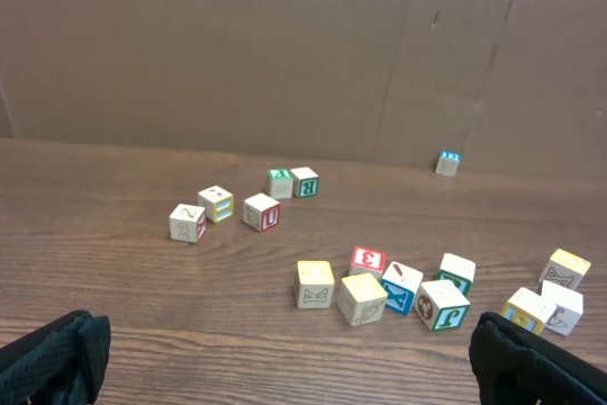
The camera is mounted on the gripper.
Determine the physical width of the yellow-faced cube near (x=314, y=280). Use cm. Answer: 3.2
